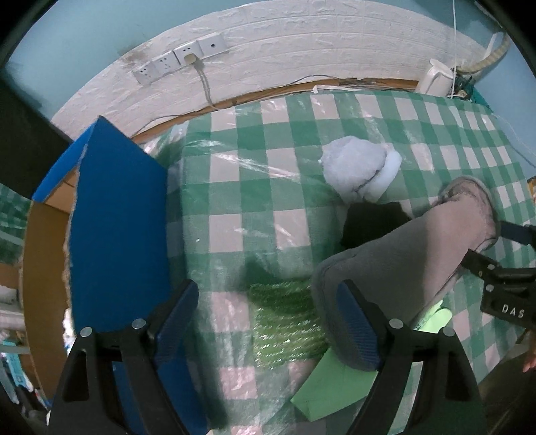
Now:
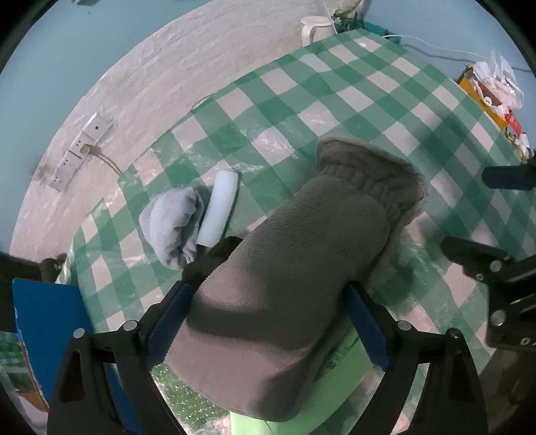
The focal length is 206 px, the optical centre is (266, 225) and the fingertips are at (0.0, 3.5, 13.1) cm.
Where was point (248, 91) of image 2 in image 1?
[415, 107]
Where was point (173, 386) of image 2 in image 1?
[276, 314]
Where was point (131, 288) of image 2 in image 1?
[266, 197]
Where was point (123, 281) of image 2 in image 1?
[256, 186]
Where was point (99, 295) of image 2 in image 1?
[211, 187]
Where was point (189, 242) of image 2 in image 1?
[366, 186]
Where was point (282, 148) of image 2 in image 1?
[428, 161]
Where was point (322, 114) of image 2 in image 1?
[453, 156]
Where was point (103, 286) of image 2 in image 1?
[221, 181]
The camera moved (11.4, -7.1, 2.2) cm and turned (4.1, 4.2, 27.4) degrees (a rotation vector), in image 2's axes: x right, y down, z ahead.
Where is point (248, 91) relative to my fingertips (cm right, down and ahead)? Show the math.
In image 1: (415, 107)
Lens distortion: too large to triangulate
Estimated depth ≈ 19.0 cm
Right of the camera ≈ -2.0 cm
Down from the camera ≈ -14.6 cm
From the fingertips = (right, down, depth) - fingertips = (-2.0, -14.6, 19.0) - (0.0, 3.5, 13.1) = (-2.0, -18.1, 5.9) cm
Between the fingers? no
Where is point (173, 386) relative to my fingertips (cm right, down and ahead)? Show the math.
In image 1: (276, 314)
Lens distortion: too large to triangulate
Estimated depth ≈ 13.1 cm
Right of the camera ≈ -8.6 cm
Down from the camera ≈ 14.8 cm
From the fingertips = (right, down, depth) - fingertips = (-8.6, 14.8, 13.1) - (0.0, 3.5, 13.1) = (-8.6, 11.3, 0.0) cm
Between the fingers? no
